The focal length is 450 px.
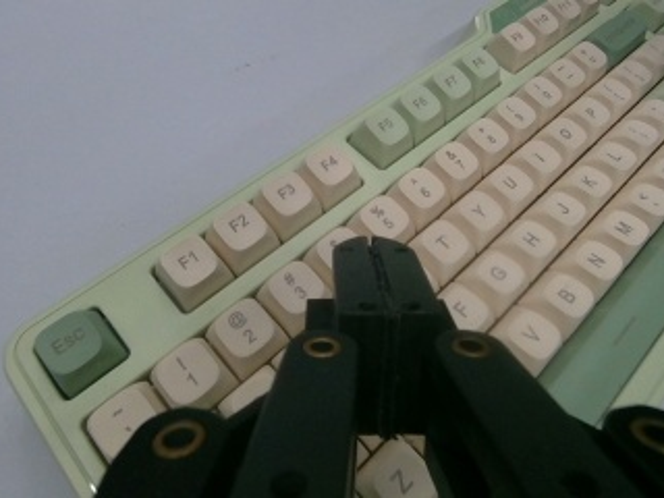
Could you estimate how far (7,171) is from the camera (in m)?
0.198

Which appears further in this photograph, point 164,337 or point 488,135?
point 488,135

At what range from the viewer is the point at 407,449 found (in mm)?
112

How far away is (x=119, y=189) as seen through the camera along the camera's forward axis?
0.636 ft

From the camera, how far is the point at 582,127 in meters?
0.182

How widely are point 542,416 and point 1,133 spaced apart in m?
0.252

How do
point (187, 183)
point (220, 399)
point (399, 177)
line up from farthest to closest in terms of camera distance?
point (187, 183)
point (399, 177)
point (220, 399)

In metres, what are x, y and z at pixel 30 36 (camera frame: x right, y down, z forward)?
(-0.172, -0.121, 0.250)

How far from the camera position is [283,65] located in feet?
0.799

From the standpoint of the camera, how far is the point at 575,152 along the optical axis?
0.577 ft

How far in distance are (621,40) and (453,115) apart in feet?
0.317

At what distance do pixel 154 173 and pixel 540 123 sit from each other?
6.51 inches

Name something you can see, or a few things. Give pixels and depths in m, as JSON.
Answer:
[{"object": "keyboard", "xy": [523, 177], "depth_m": 0.164}]

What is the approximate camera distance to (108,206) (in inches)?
7.45

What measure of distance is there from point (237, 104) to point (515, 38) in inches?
5.21

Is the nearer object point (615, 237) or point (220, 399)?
point (220, 399)

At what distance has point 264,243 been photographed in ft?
0.466

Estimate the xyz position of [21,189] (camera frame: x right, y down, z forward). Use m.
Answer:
(-0.136, -0.026, 0.193)
